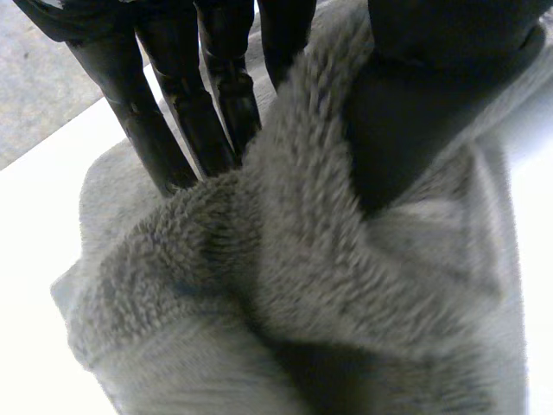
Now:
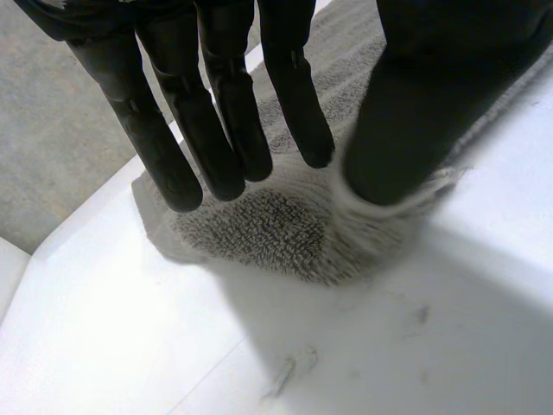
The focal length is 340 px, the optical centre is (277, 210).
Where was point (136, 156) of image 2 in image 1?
[21, 159]
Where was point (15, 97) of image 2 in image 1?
out of view
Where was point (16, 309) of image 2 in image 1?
out of view
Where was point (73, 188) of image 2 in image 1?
out of view
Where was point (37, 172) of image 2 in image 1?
out of view
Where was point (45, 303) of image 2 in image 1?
out of view
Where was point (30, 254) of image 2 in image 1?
out of view
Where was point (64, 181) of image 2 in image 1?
out of view
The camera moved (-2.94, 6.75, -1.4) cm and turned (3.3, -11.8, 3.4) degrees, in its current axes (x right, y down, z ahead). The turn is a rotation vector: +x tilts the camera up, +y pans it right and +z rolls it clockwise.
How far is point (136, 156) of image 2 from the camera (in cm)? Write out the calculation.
Same point in image 1: (21, 159)
Lens distortion: small
Corrected for the turn = (21, 159) rotated by (-3.3, 11.8, -3.4) degrees = (117, 195)
Parallax in y = 195 - 156 = 39 px
Pixels from centre = 195 - 210 = -15 px
Depth = (focal length · move down - pixels from centre · move ahead) / parallax = (340 · 6.75 - (-15) · (-1.4)) / 39 = (2295 - 21) / 39 = 2274 / 39 = 58.3 cm
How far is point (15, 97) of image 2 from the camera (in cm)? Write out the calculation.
Same point in image 1: out of view, so can't triangulate
Depth by eye ≈ 51.0 cm
